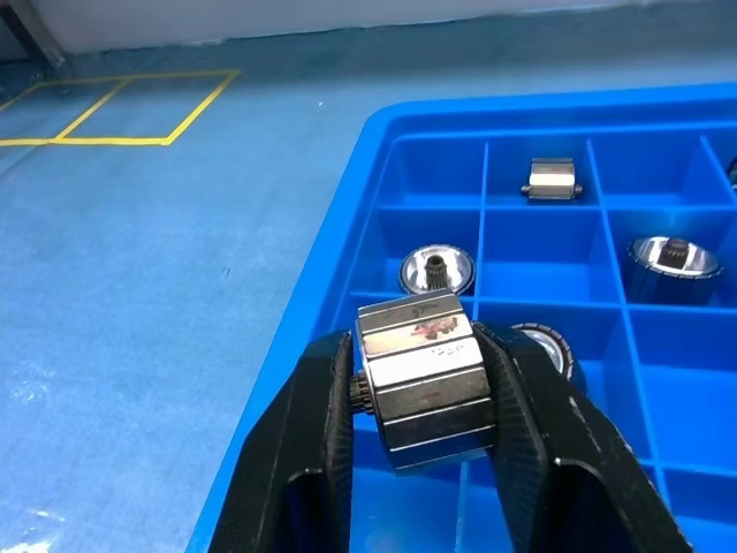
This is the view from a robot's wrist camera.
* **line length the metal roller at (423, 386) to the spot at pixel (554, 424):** 2.5 cm
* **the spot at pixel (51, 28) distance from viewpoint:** 60.2 cm
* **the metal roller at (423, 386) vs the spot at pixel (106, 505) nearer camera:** the metal roller at (423, 386)
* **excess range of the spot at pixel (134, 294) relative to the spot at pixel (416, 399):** 18.6 cm
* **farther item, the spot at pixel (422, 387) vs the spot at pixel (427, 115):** the spot at pixel (427, 115)
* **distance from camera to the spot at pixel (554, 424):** 6.4 cm
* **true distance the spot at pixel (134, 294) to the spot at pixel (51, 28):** 55.7 cm
